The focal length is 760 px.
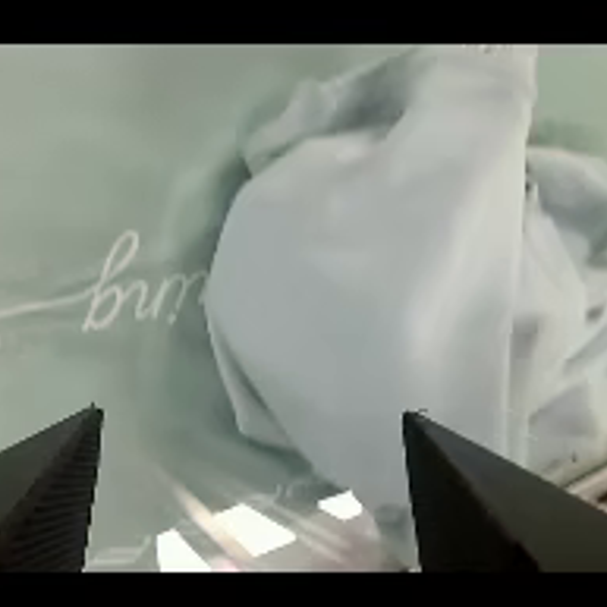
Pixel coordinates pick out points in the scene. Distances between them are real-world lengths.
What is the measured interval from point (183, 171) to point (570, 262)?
0.272m

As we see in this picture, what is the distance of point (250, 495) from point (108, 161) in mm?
163

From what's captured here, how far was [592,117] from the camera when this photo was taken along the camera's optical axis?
0.482 metres

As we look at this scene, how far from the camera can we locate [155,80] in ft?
0.996

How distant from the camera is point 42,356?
0.283 meters

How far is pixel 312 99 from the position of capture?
0.351 meters

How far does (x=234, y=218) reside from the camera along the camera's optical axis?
0.327 metres

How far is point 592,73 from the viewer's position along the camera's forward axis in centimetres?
48.0

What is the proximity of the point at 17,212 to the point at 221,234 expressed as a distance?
8.7 cm

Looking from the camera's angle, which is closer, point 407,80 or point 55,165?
point 55,165

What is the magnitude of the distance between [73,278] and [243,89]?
112 millimetres

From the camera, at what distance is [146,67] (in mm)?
301

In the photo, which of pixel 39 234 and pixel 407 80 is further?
pixel 407 80

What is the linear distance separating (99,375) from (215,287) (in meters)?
0.063

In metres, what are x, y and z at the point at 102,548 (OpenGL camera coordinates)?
(-0.083, -0.101, -0.305)

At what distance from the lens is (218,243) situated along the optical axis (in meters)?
0.325

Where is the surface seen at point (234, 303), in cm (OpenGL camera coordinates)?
(-3.0, 0.0, -32.9)

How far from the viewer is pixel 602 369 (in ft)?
1.672

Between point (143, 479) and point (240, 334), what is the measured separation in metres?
0.075

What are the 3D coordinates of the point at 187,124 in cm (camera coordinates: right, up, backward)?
(-4.8, 7.5, -31.3)
